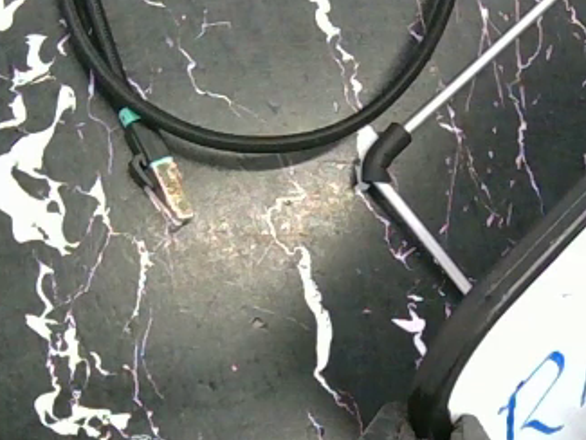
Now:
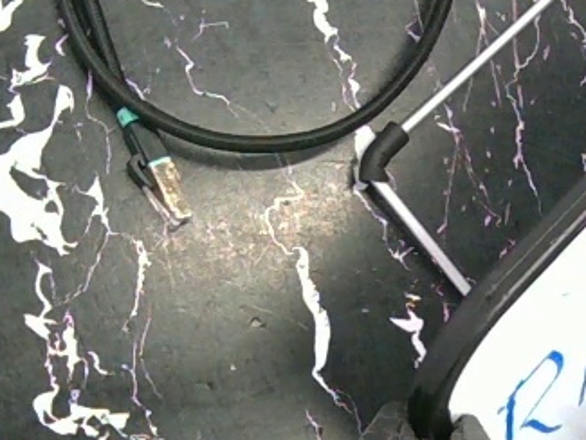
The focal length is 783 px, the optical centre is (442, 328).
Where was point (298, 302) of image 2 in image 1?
[300, 302]
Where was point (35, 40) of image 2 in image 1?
[36, 40]
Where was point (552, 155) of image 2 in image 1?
[554, 156]
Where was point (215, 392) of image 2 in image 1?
[216, 392]
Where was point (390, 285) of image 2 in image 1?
[392, 286]
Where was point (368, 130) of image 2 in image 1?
[370, 131]
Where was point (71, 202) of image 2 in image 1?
[72, 203]
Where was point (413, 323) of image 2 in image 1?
[415, 324]
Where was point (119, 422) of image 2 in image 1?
[121, 423]
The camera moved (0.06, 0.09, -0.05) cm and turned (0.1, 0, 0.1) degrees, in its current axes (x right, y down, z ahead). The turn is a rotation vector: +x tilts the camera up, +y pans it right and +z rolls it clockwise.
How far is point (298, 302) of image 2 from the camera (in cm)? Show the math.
Same point in image 1: (300, 302)
Lens distortion: small
Corrected for the turn = (300, 302) rotated by (-0.1, 0, -0.1) degrees = (300, 304)
Shift in x = 300 − 298 = 2 px, too small to triangulate
Depth by eye ≈ 30.2 cm
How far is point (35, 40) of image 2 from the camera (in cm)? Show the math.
Same point in image 1: (36, 40)
Lens distortion: small
Corrected for the turn = (36, 40) rotated by (-0.1, 0, -0.1) degrees = (36, 42)
Shift in y = 42 − 40 = 2 px, too small to triangulate
Depth by eye ≈ 27.1 cm
